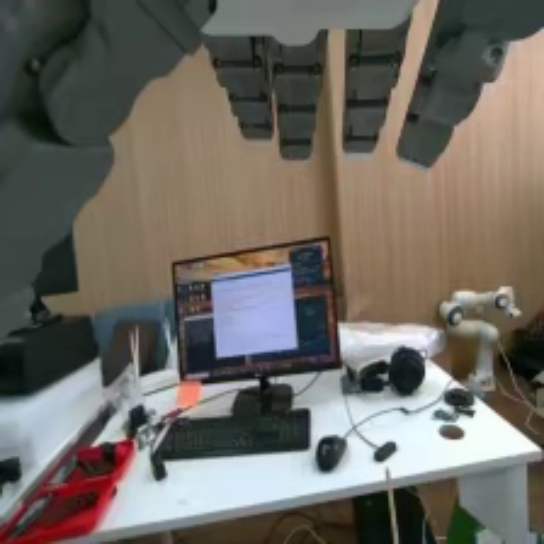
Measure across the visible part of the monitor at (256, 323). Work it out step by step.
Real span ≈ 52.5 cm
Endpoints: (177, 330), (337, 317)
Span in pixels = √((337 - 177)² + (330 - 317)²) = 161 px
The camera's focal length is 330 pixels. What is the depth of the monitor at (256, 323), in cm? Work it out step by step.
Depth = focal length × real span / span in pixels = 330 × 52.5 / 161 = 107.6 cm
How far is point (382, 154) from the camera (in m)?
2.52
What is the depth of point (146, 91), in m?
2.59
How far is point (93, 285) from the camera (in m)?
2.62
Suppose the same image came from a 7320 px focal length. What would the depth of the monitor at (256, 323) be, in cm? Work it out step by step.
Depth = focal length × real span / span in pixels = 7320 × 52.5 / 161 = 2387.0 cm
